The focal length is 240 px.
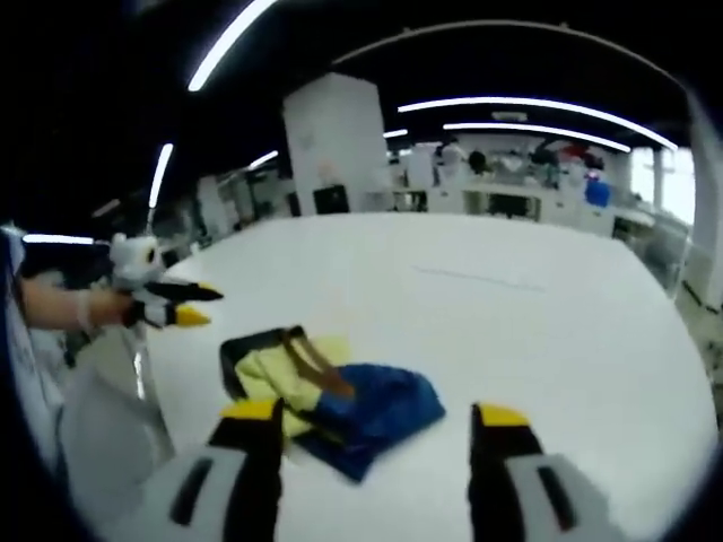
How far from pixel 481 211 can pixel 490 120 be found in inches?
150.19

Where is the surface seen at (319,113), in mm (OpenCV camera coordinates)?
(-698, -2328, 2377)

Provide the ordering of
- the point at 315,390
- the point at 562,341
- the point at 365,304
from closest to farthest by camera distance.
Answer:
1. the point at 315,390
2. the point at 562,341
3. the point at 365,304

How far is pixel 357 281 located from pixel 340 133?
112.63 inches

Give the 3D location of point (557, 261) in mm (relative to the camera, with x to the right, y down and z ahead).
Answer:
(487, -84, 487)

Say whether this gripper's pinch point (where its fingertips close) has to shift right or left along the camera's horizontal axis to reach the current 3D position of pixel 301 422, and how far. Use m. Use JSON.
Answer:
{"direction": "left", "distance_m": 0.082}

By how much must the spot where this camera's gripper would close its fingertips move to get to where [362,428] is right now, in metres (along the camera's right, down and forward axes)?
(-0.021, 0.069, 0.066)

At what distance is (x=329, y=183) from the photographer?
8.706ft

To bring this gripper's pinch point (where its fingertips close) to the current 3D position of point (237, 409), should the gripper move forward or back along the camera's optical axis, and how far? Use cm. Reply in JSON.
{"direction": "back", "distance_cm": 4.1}

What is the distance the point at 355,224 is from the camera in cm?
107.2

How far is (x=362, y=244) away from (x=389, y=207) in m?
2.410

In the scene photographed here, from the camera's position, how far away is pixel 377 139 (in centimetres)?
290.8

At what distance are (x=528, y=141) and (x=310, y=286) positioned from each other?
21.318 ft

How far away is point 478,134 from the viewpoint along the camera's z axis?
4.477 m

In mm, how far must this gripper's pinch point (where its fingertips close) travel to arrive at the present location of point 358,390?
121

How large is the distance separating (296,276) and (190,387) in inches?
15.78

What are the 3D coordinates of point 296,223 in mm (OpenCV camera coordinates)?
(-483, -443, 1405)

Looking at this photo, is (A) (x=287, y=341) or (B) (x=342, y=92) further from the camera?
(B) (x=342, y=92)

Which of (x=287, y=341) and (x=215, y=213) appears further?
(x=215, y=213)

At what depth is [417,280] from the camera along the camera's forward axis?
496 mm

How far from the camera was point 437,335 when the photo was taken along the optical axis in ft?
1.101

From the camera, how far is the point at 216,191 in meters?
4.258

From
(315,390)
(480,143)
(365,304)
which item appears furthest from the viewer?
(480,143)

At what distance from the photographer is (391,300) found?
17.37 inches

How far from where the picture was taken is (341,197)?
8.607ft

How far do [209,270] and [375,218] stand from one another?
0.815 meters

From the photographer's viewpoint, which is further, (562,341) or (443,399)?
(562,341)
